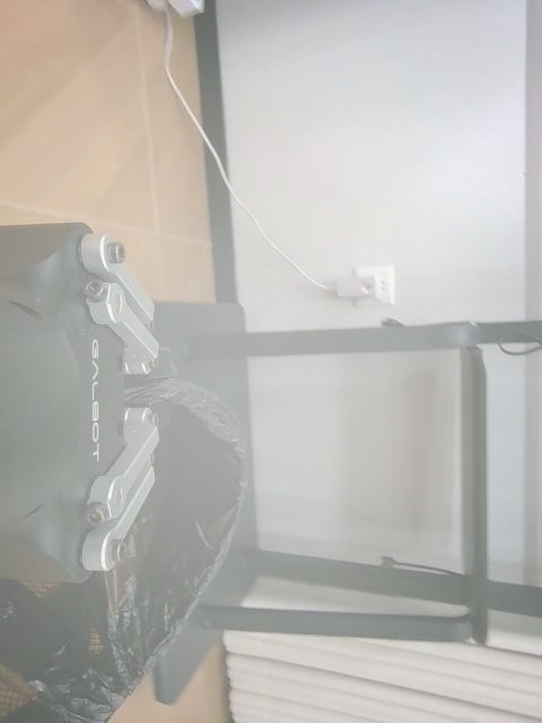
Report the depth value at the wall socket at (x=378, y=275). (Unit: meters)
Roughly 0.968 metres

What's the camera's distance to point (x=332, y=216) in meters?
Roughly 0.993 metres

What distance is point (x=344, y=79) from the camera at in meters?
Roughly 0.942 metres

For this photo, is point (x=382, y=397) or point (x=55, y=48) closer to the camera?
Point (x=55, y=48)

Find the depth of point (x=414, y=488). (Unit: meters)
Roughly 1.017 metres

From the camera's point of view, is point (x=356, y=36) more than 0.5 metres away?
Yes

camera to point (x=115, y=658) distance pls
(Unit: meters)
Roughly 0.261 metres

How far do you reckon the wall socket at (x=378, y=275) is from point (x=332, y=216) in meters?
Roughly 0.169 metres

